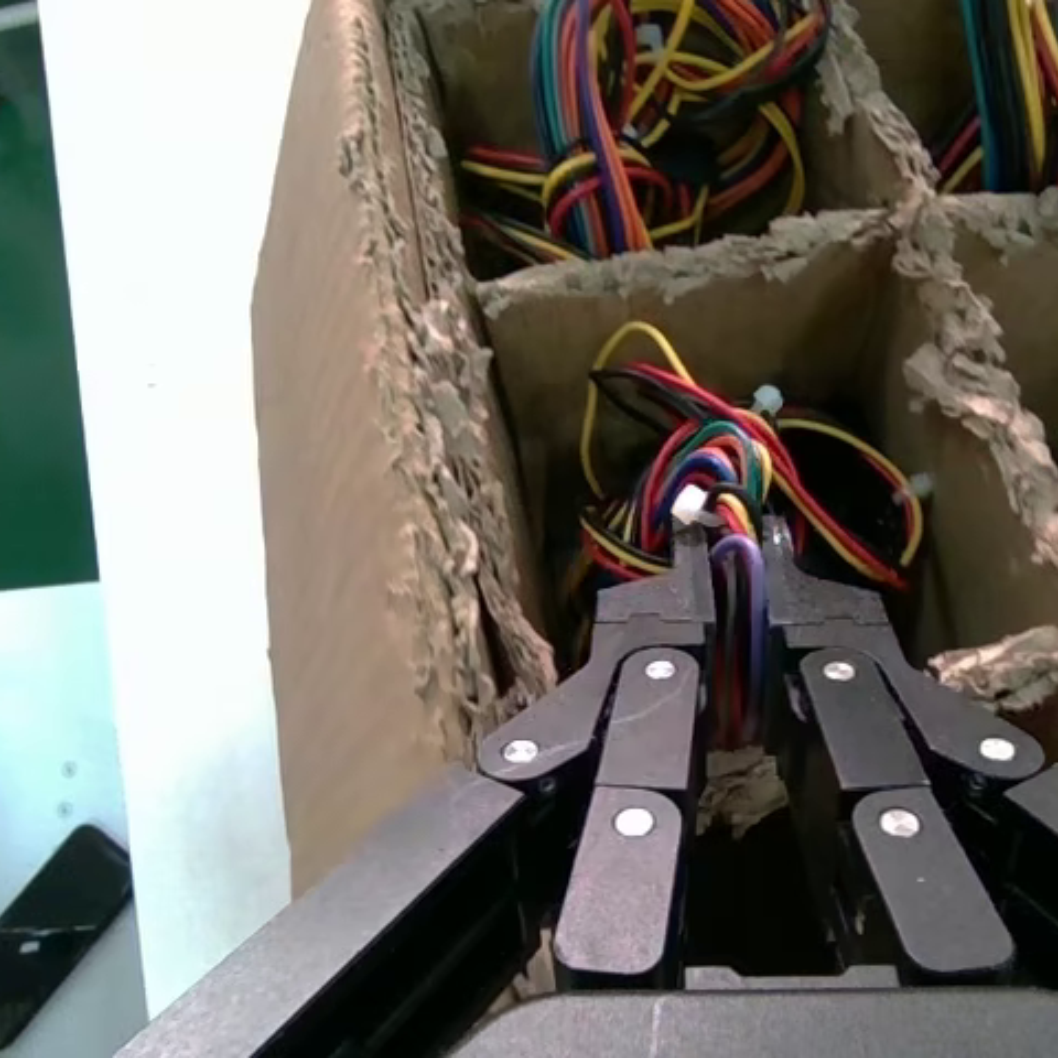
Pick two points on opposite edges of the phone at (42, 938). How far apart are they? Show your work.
Real size ≈ 7.8 cm
Opposite edges: (7, 908), (76, 967)
Size in pixels = √((76 − 7)² + (967 − 908)²) = 91 px
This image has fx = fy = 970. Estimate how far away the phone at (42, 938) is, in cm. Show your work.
Depth = focal length × real size ÷ size in pixels = 970 × 7.8 ÷ 91 = 83.1 cm
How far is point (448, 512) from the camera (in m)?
0.150
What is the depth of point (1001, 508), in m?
0.177
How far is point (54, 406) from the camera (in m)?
1.304
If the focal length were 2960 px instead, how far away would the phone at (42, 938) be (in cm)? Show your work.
Depth = focal length × real size ÷ size in pixels = 2960 × 7.8 ÷ 91 = 253.7 cm
